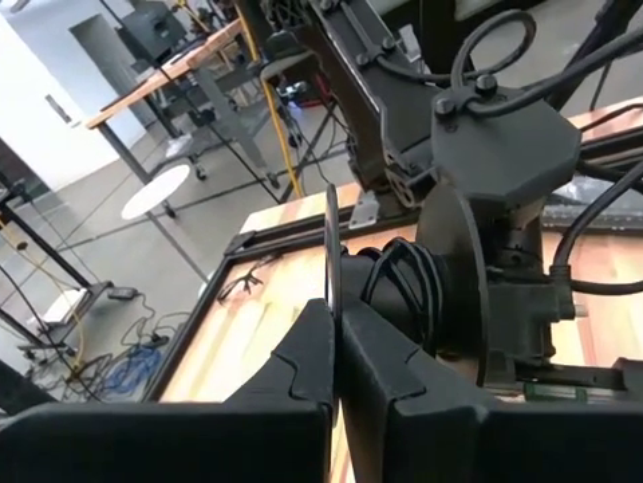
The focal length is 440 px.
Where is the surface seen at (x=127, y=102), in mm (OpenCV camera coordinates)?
(-1303, -933, 2825)

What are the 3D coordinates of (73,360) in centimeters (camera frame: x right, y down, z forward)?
(-151.7, 72.4, 252.0)

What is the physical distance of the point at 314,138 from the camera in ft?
10.35

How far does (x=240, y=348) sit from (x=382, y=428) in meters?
0.65

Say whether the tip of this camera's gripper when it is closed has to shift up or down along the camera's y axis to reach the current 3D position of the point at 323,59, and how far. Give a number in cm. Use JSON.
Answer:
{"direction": "up", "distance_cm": 22.8}

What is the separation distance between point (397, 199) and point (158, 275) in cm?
245.8

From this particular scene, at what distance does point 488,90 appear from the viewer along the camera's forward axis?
0.773ft

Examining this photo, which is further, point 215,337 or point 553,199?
point 215,337

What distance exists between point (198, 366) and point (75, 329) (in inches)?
99.15

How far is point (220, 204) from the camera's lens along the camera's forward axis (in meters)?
3.27

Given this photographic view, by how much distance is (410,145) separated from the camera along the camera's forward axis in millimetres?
327

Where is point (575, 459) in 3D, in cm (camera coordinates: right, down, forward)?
(2.1, 1.8, 3.7)

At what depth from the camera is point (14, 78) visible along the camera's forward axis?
457.2 cm

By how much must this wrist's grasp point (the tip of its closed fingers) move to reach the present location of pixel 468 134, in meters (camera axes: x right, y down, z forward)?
(0.074, -0.075, 0.121)

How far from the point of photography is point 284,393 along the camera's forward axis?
61 mm

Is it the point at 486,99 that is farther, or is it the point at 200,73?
the point at 200,73

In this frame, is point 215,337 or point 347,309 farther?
point 215,337

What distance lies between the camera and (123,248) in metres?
3.50

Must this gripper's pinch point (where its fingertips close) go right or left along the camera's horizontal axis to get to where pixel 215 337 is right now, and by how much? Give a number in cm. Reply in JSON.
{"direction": "left", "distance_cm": 18.5}

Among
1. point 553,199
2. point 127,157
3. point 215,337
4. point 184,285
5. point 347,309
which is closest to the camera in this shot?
point 347,309

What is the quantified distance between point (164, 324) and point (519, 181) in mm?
2385

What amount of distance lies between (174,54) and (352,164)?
3.24 metres

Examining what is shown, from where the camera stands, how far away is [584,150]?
61.8 cm

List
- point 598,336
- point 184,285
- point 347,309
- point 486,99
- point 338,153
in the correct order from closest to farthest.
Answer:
point 347,309 < point 486,99 < point 598,336 < point 184,285 < point 338,153

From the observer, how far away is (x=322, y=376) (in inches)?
2.63

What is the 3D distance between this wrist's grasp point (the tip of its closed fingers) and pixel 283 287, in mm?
644

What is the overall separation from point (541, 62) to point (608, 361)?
2548 mm
